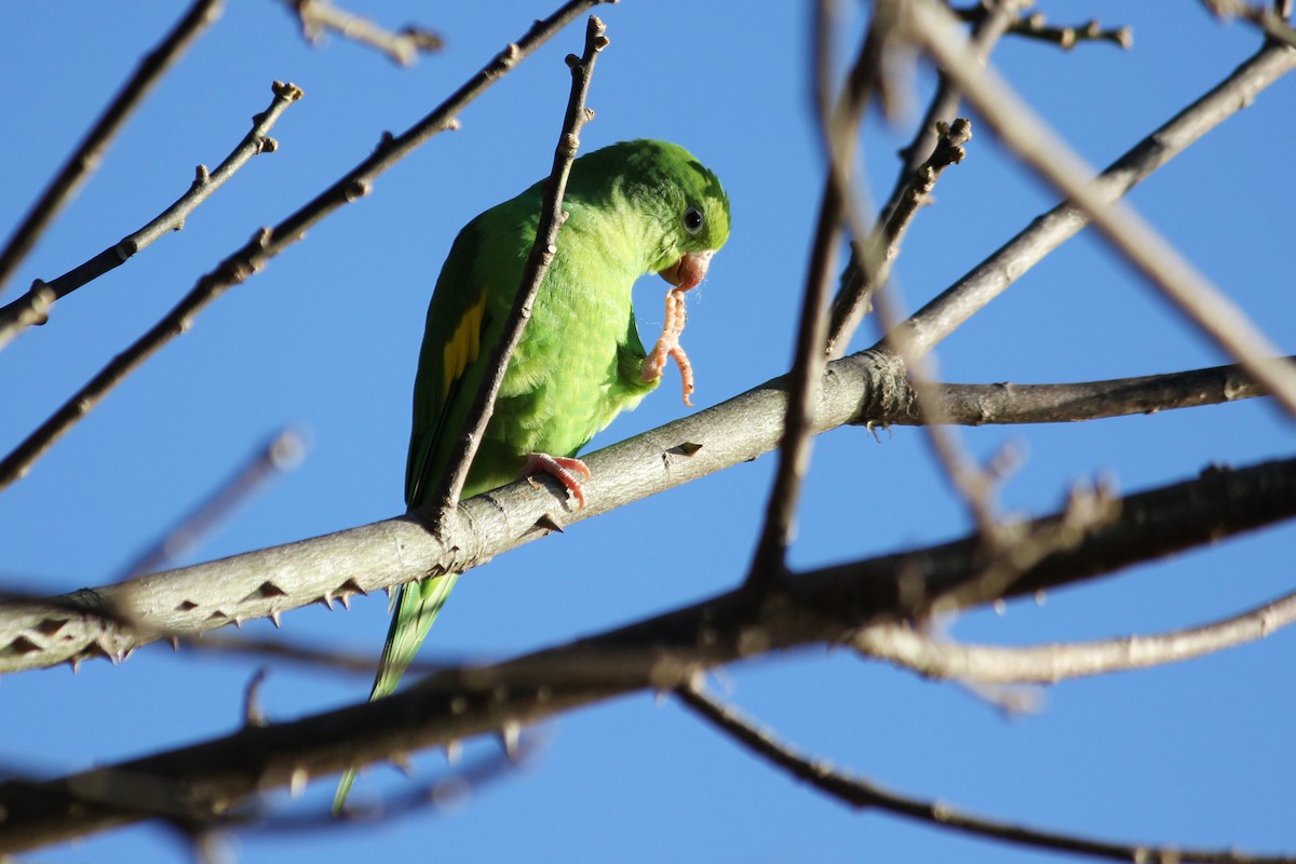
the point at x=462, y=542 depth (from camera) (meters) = 0.409
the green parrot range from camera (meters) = 0.517
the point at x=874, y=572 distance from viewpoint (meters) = 0.277
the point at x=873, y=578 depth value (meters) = 0.277
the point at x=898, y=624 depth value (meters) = 0.276
